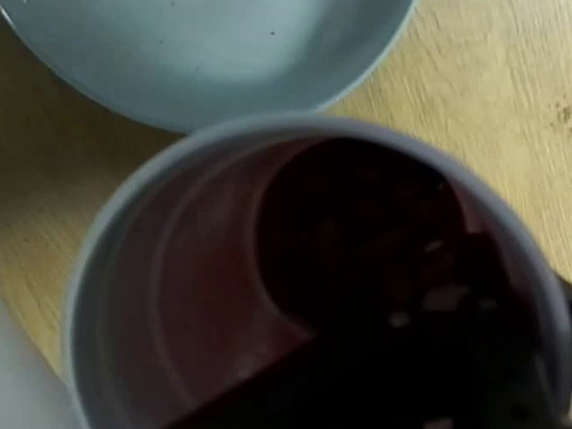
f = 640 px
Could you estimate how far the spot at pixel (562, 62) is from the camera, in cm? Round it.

32 cm

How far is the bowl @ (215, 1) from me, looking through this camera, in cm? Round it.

31 cm

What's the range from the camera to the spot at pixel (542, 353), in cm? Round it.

13 cm

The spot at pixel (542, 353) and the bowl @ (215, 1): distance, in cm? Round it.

24 cm

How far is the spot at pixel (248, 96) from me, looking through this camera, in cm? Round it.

31 cm

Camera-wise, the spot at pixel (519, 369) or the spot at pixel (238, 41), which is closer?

the spot at pixel (519, 369)

